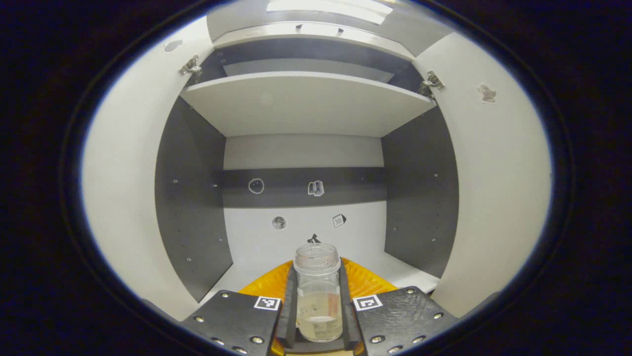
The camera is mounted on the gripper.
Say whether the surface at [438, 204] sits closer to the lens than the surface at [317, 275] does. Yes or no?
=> No
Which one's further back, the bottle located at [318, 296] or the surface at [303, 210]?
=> surface at [303, 210]
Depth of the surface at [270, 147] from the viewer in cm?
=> 44.4
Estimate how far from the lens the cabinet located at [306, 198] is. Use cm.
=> 44.7
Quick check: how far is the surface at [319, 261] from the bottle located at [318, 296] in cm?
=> 3.6
